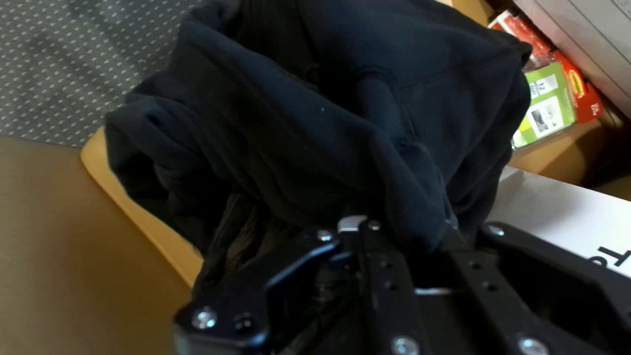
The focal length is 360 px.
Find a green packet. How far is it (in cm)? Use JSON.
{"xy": [550, 115], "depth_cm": 42.0}
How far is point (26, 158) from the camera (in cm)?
40.6
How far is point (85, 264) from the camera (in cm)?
35.5
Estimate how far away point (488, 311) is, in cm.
7.9
